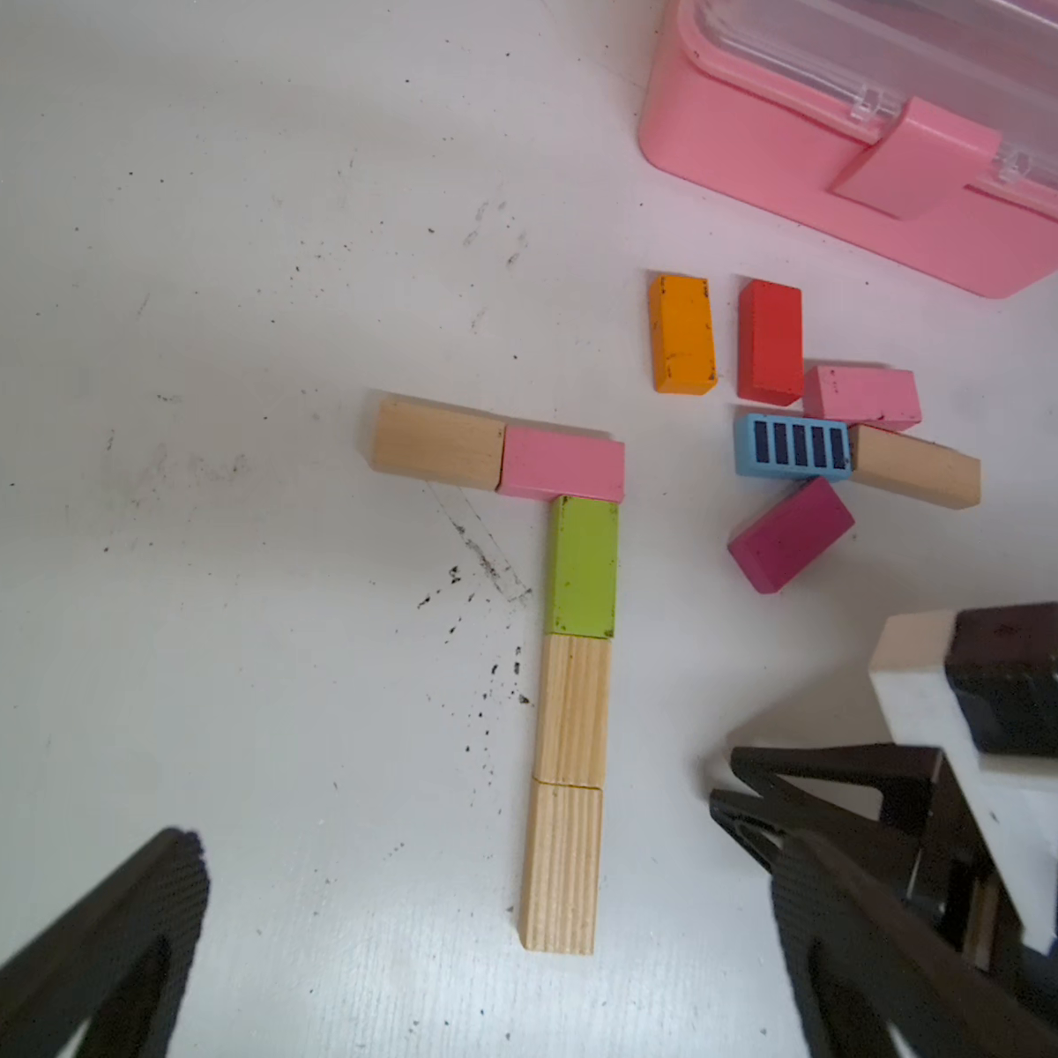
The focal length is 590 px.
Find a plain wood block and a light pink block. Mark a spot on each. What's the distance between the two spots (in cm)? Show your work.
Plain wood block: pixel (562, 835), depth ≈ 24.6 cm
Light pink block: pixel (551, 465), depth ≈ 27.6 cm
Gap in the image plane ≈ 14.7 cm
Depth gap = 27.6 - 24.6 = 3.0 cm
Distance = √(gap in the image plane² + depth gap²) = √(14.7² + 3.0²) = 15.0 cm
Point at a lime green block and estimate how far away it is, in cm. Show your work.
Pixel: (586, 519)
Edge pixels: (581, 635), (586, 499)
Span in the image = √((586 - 581)² + (635 - 499)²) = 136 px
True span ≈ 5.9 cm
Distance = focal length · true span / span in the image = 590 · 5.9 / 136 = 25.6 cm
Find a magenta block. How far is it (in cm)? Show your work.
Pixel: (792, 534)
Edge pixels: (745, 573), (838, 497)
Span in the image = √((838 - 745)² + (573 - 497)²) = 120 px
True span ≈ 6.3 cm
Distance = focal length · true span / span in the image = 590 · 6.3 / 120 = 31.0 cm
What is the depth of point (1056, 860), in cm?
17.2
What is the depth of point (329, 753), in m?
0.249
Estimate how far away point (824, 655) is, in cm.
29.5
